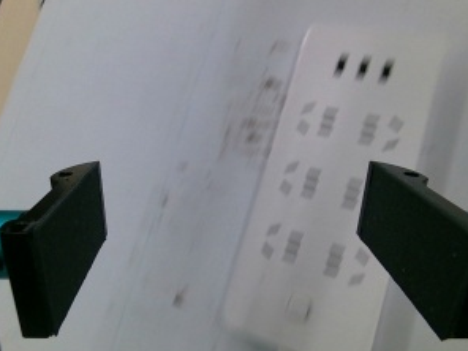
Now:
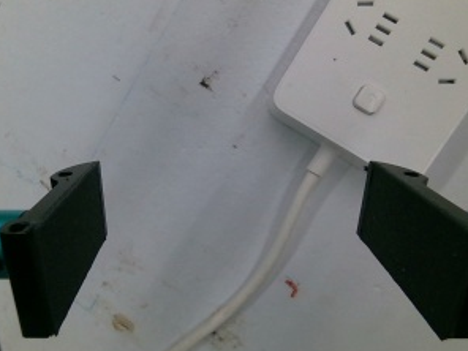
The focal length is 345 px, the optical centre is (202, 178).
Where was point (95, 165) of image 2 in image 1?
on the gripper
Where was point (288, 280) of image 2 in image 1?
out of view
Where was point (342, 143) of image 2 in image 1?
[285, 347]
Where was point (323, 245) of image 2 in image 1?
out of view
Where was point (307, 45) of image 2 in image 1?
[237, 268]
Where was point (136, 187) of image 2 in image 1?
out of view
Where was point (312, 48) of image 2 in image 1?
[241, 270]
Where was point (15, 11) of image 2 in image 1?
hidden
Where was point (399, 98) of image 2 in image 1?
[320, 300]
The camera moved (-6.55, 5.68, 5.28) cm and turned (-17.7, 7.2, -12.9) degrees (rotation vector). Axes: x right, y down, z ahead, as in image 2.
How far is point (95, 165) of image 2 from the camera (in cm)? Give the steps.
Match in image 1: it moves with the camera, so can't triangulate
Depth ≈ 10.9 cm
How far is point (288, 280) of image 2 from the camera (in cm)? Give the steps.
Match in image 1: out of view, so can't triangulate
Depth ≈ 20.9 cm
